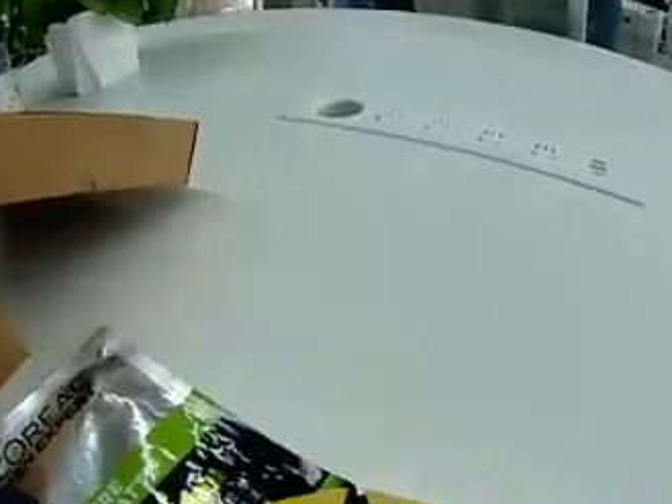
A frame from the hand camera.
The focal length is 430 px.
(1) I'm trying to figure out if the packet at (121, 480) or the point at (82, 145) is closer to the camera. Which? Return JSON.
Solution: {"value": "packet at (121, 480)"}
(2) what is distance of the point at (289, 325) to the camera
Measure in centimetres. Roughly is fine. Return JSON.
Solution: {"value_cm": 18}
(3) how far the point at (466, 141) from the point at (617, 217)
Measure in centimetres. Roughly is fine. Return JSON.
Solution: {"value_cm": 12}
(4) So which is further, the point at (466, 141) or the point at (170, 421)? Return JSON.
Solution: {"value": "point at (466, 141)"}
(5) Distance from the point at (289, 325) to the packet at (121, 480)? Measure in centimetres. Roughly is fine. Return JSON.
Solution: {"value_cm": 9}
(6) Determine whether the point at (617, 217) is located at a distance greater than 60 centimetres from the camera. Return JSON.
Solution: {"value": false}
